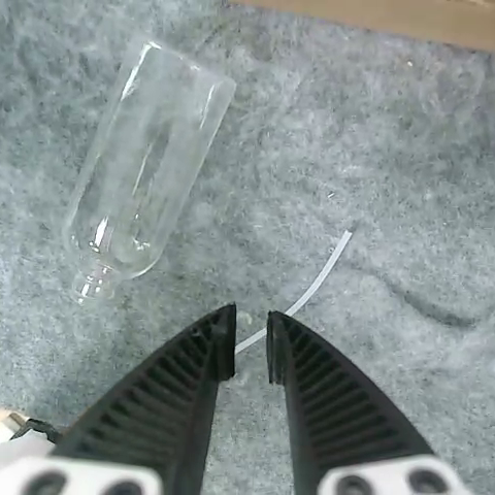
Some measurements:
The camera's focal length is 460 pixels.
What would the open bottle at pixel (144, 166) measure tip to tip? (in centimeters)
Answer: My estimate is 12.3 cm.
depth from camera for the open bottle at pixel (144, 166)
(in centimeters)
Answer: Maybe 21.4 cm.
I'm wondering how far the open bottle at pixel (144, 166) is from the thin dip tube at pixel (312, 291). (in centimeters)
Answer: 9.6 cm
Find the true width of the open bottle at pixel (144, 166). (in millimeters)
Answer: Approximately 52 mm.
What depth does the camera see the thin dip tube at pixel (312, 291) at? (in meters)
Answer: Estimated at 0.214 m.
